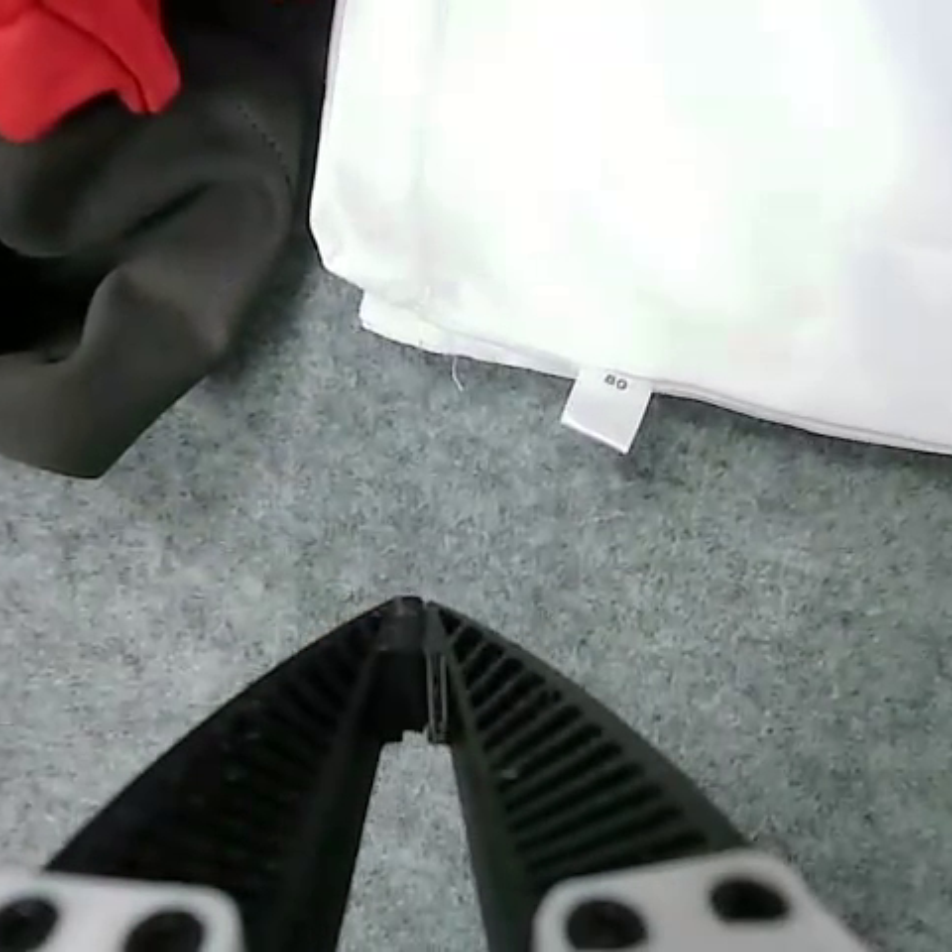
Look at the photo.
Query: need width of the small tag @ (607,409)
A: 16 mm B: 29 mm
Result: A
Query: Measure how far the small tag @ (607,409) and the dark shirt @ (60,276) are from each other.
A: 111 mm B: 169 mm
Result: A
